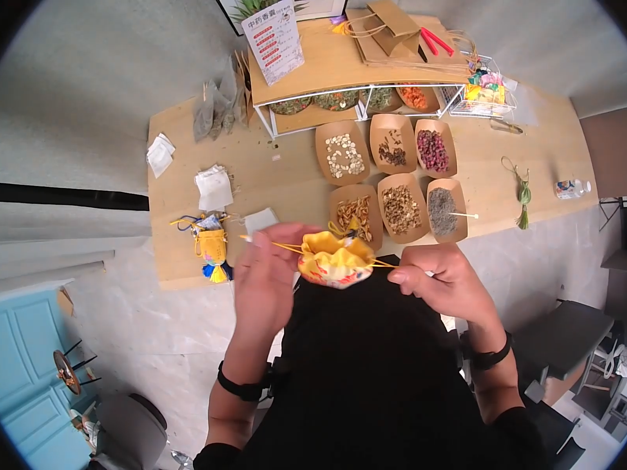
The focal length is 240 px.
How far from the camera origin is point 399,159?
0.597 meters

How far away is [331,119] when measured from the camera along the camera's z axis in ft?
1.880

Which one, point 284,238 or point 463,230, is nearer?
point 284,238

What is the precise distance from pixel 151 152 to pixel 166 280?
412mm

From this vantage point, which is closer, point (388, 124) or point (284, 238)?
point (284, 238)

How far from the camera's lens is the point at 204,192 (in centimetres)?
60.2

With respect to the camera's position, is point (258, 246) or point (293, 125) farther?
point (293, 125)

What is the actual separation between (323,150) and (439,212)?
0.345 m

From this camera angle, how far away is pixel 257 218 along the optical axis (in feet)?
1.961

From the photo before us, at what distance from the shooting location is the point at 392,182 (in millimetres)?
590

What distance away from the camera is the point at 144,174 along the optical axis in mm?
615

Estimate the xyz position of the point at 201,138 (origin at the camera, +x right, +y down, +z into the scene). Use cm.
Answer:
(-32.3, -27.9, 60.0)

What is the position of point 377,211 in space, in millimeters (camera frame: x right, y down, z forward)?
(157, -58, 579)

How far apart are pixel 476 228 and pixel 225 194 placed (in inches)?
28.09

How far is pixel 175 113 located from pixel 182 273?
516mm

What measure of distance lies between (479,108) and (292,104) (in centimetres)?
58.7

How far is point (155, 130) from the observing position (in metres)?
0.621

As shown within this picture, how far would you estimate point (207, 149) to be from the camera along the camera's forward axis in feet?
2.025

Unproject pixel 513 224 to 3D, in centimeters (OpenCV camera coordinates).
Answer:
(66.0, -4.0, 59.3)

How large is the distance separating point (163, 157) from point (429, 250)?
742 millimetres

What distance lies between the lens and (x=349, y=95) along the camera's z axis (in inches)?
21.48
